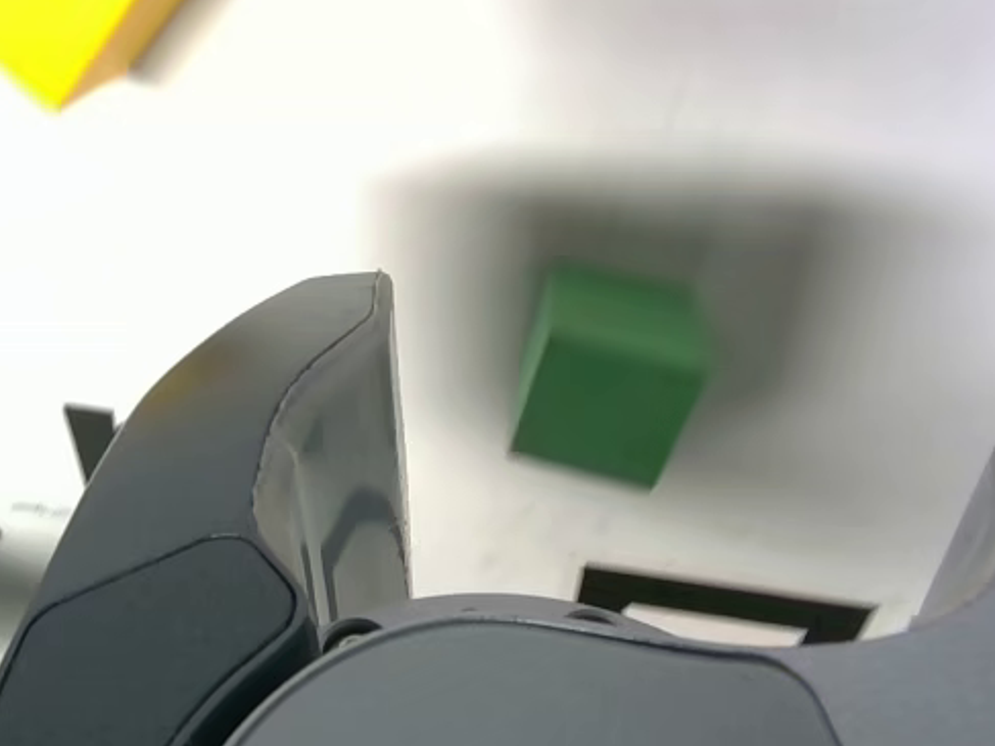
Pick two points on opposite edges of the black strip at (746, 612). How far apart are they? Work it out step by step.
True size: about 9.5 cm
Edge pixels: (581, 588), (860, 629)
Size in pixels = sqrt((860 - 581)^2 + (629 - 588)^2) = 282 px
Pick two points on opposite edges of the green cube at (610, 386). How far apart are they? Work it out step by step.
True size: about 5.3 cm
Edge pixels: (589, 469), (637, 281)
Size in pixels = sqrt((637 - 589)^2 + (469 - 281)^2) = 194 px
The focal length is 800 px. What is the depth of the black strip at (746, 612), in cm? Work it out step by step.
Distance from the camera = focal length * true size / size in pixels = 800 * 9.5 / 282 = 27.0 cm
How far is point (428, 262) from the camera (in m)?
0.229
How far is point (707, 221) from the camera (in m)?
0.206
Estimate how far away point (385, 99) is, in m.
0.205
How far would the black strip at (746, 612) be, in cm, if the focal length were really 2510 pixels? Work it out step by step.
Distance from the camera = focal length * true size / size in pixels = 2510 * 9.5 / 282 = 84.6 cm
